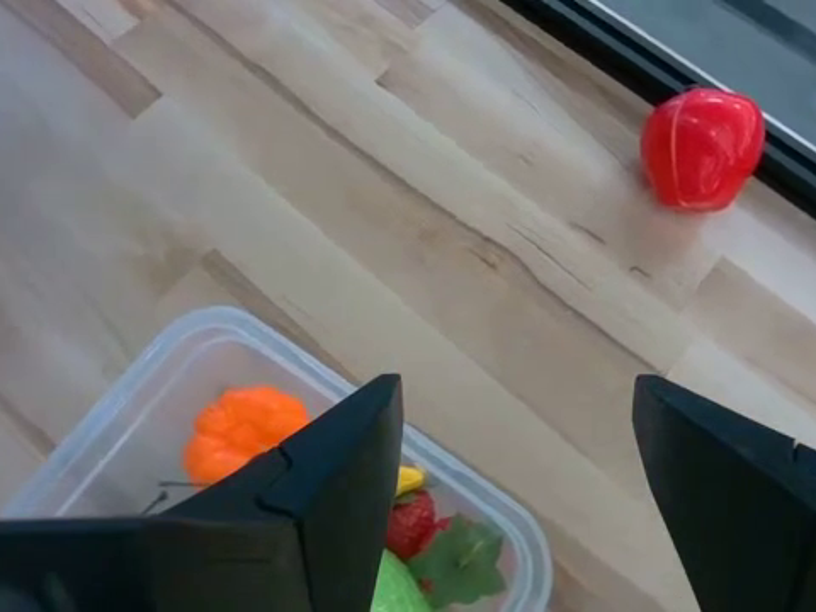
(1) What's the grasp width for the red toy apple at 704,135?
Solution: 56 mm
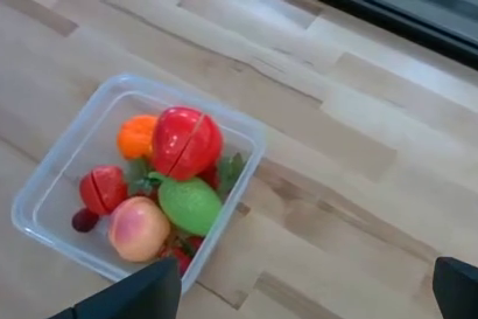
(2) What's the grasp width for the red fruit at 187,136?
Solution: 57 mm
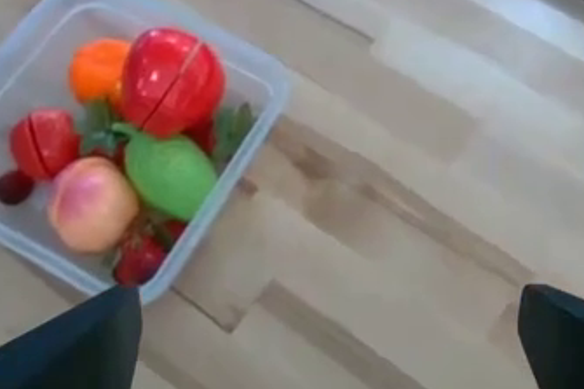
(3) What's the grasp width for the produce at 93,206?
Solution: 50 mm
